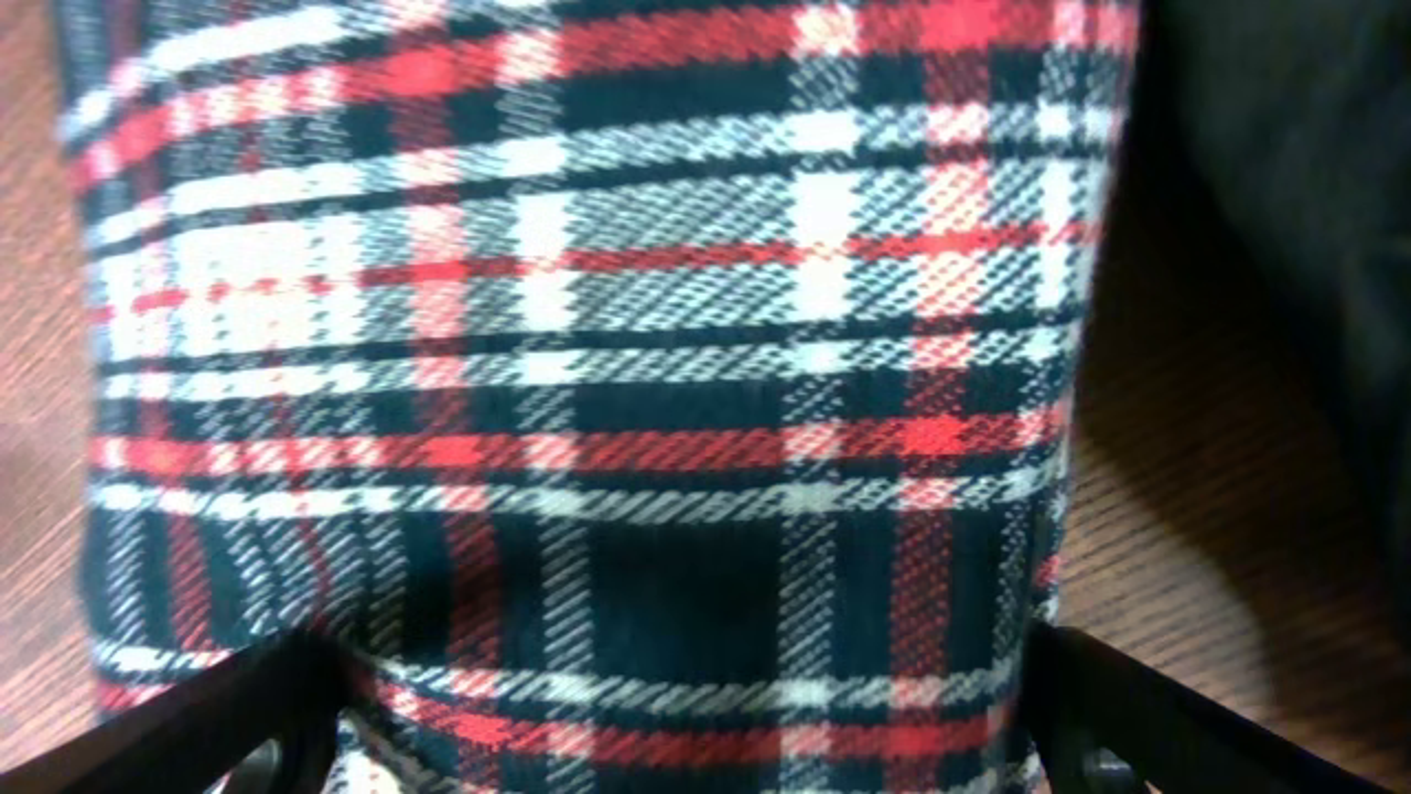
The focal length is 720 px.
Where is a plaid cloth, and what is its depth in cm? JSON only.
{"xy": [589, 283], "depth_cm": 9.0}
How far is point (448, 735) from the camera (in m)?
0.089
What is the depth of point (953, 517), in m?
0.086
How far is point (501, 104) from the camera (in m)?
0.091
